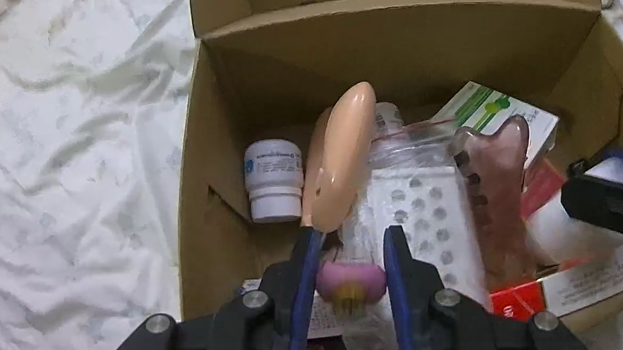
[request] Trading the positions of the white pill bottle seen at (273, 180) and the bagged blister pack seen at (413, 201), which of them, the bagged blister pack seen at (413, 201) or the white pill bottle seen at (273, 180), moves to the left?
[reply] the bagged blister pack
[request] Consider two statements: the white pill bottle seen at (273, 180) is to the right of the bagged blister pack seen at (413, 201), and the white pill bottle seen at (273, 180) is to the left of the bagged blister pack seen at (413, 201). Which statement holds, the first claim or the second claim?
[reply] the second claim
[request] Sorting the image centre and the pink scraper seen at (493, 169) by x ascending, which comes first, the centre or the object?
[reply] the centre
